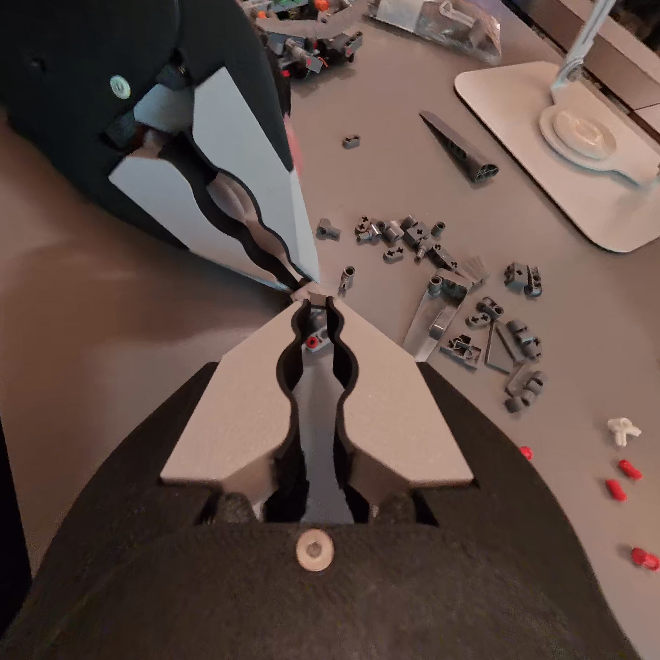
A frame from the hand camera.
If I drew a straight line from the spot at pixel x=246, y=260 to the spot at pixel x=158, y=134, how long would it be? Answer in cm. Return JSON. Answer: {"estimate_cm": 6.4}
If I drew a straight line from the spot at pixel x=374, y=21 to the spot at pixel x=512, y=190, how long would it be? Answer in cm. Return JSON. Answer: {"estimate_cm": 23.8}
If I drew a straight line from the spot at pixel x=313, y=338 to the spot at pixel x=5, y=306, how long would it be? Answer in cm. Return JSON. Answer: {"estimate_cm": 15.4}
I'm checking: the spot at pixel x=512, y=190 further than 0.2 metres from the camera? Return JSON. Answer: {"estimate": true}
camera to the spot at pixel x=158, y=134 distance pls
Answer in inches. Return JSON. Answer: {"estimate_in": 5.3}
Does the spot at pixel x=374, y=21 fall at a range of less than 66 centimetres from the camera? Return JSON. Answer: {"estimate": true}
